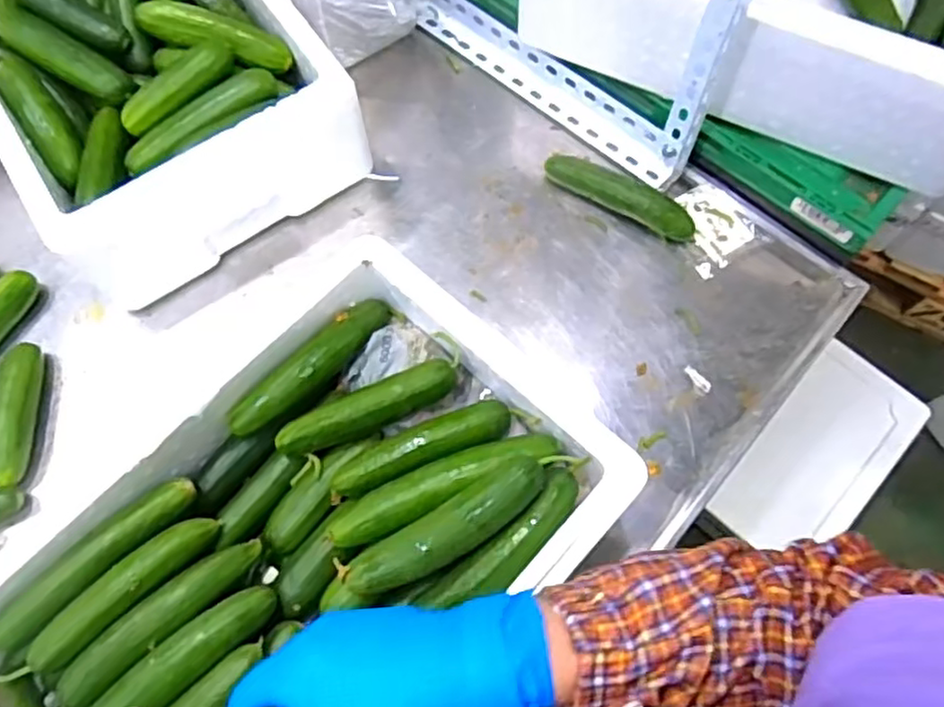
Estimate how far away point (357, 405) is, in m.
0.47
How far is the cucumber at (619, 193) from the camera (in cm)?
63.8
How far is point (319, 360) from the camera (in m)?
0.50
